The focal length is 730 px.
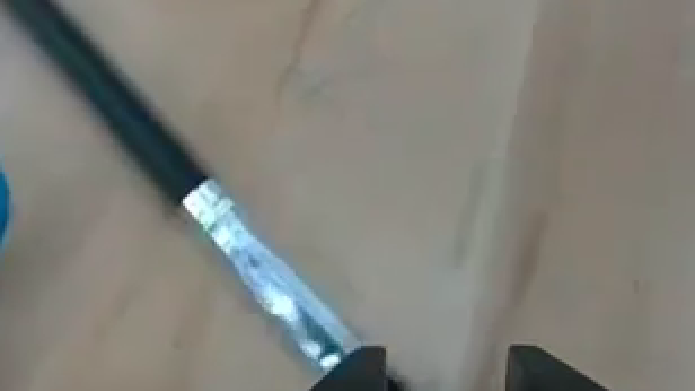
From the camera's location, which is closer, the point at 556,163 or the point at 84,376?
the point at 84,376

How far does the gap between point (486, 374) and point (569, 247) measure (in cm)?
3.0

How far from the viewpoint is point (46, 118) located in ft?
0.43

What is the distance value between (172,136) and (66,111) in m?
0.02

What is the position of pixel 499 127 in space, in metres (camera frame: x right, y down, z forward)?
(0.030, -0.013, 0.142)

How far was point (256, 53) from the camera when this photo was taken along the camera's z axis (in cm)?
14.3

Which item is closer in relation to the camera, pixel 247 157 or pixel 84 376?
pixel 84 376

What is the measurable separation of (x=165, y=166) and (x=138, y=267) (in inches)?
0.69

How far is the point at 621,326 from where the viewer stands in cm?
12.6

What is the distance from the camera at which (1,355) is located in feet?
0.37

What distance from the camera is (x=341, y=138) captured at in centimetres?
13.7

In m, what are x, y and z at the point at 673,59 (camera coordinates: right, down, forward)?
(0.070, -0.029, 0.155)

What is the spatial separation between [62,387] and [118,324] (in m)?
0.01

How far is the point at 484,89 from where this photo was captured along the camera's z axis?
14.6cm

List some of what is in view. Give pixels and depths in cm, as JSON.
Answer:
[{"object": "thin dark brush", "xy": [129, 127], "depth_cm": 12.7}]

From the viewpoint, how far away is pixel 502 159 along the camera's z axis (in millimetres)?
139

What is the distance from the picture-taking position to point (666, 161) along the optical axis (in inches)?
5.63
